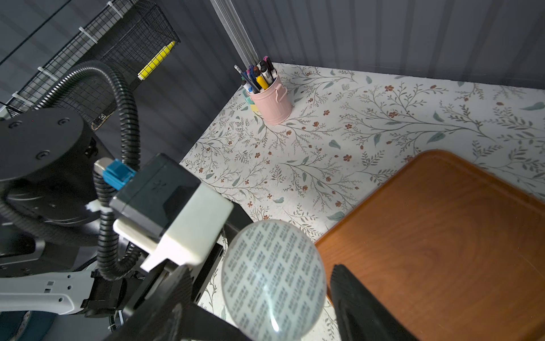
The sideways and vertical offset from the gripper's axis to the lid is 5 mm to the right and 5 mm down.
